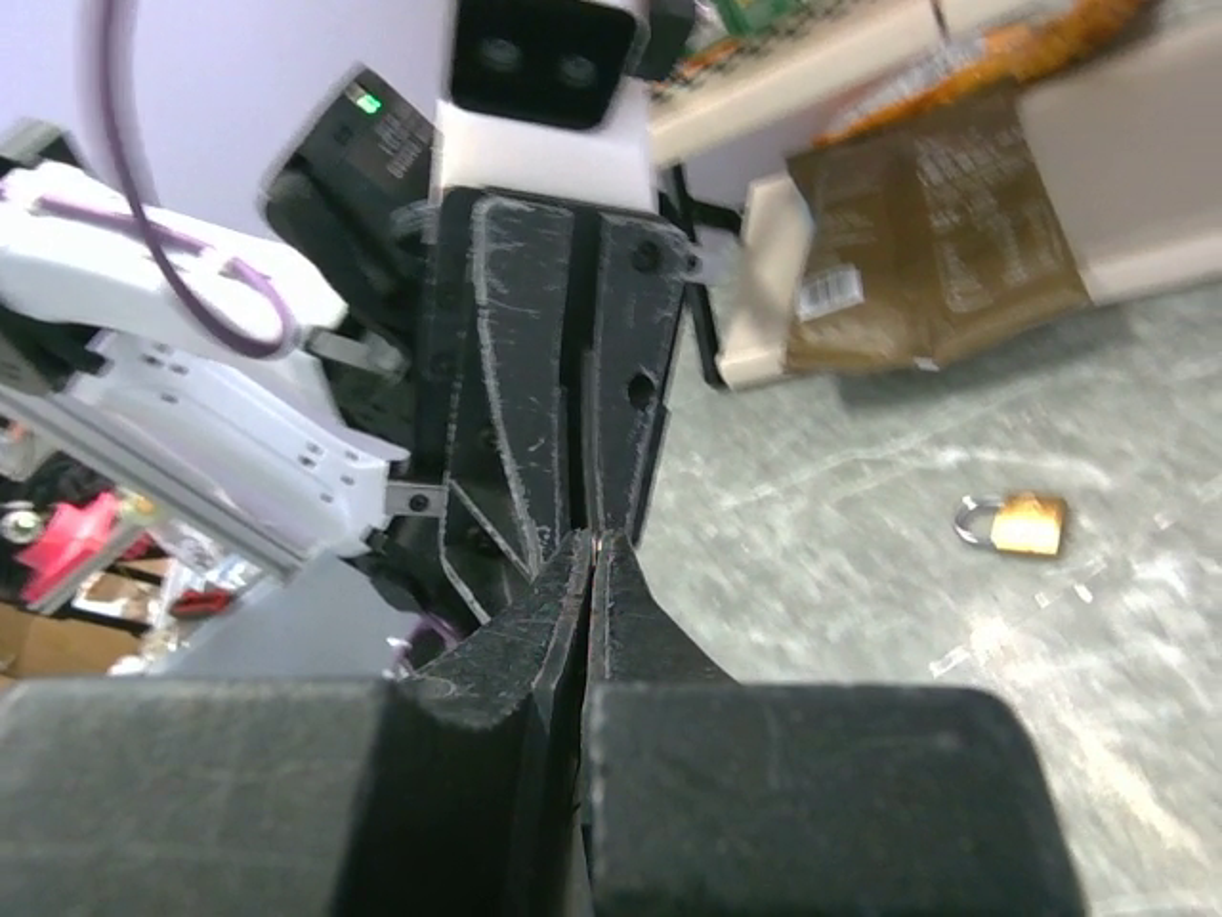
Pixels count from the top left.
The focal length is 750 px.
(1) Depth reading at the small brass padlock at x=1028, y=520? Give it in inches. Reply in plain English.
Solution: Its depth is about 16.4 inches.
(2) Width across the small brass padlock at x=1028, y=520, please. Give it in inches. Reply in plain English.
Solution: About 1.3 inches across.
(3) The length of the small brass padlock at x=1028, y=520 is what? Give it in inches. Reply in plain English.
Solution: 2.3 inches or so.
